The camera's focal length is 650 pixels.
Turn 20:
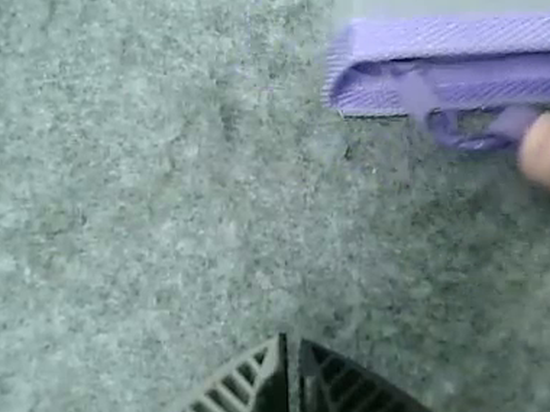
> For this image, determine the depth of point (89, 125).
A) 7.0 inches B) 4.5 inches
A)
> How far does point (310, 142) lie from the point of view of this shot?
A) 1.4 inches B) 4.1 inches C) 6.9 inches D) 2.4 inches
C)
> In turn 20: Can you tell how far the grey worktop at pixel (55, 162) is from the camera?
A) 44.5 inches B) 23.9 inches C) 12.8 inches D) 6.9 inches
D)
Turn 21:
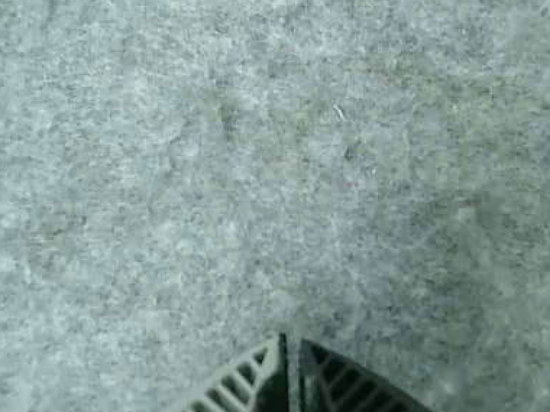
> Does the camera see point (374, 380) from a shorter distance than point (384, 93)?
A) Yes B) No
A)
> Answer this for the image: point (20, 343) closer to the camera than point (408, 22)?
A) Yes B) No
A)
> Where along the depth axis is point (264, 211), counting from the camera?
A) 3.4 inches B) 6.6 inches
B)
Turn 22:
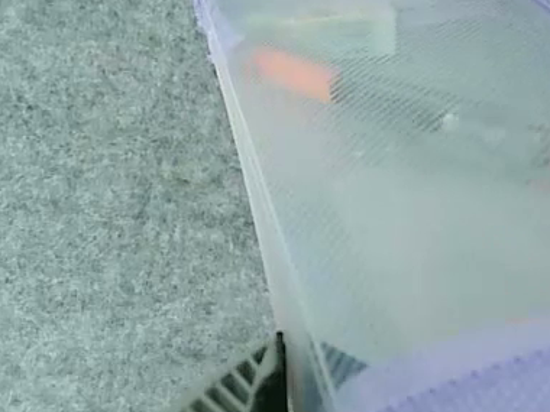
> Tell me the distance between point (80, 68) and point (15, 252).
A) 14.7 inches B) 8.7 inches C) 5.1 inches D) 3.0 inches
D)
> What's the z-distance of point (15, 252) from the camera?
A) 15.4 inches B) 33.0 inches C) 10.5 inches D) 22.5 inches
C)
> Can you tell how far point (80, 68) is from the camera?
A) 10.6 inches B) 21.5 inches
A)
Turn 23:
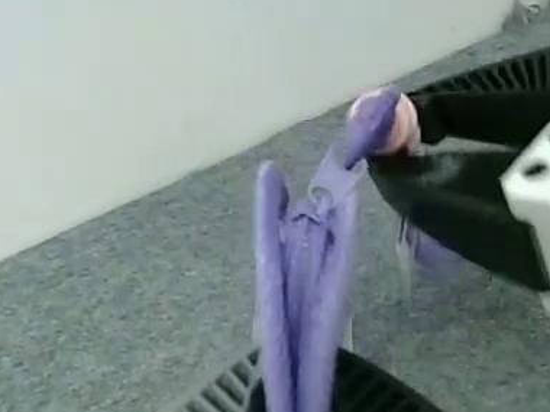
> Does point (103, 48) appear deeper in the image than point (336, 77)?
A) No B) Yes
A)
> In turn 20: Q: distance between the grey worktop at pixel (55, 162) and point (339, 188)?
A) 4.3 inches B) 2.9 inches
B)
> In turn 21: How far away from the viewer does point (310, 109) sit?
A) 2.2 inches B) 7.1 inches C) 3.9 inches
B)
